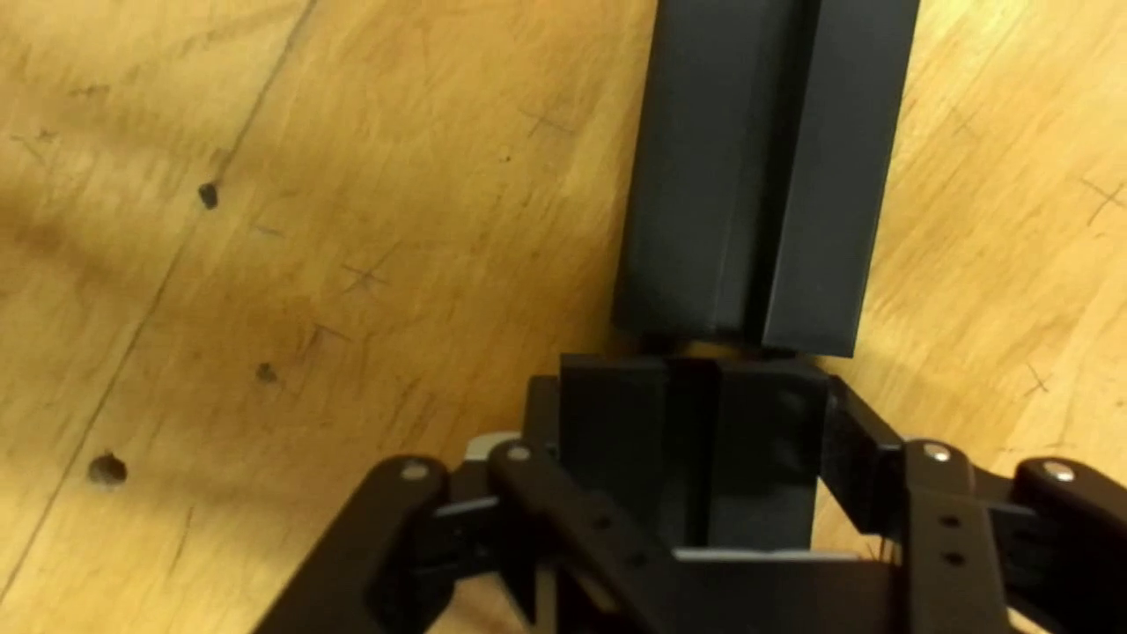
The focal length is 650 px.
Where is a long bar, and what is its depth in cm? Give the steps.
Location: (704, 177)
Endpoints: (637, 146), (885, 183)
Size in the image = sqrt((885 - 637)^2 + (183 - 146)^2) = 251 px
True size: about 6.7 cm
Distance from the camera = focal length * true size / size in the image = 650 * 6.7 / 251 = 17.4 cm
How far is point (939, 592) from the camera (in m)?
0.079
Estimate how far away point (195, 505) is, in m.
0.172
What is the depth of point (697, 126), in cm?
16.7
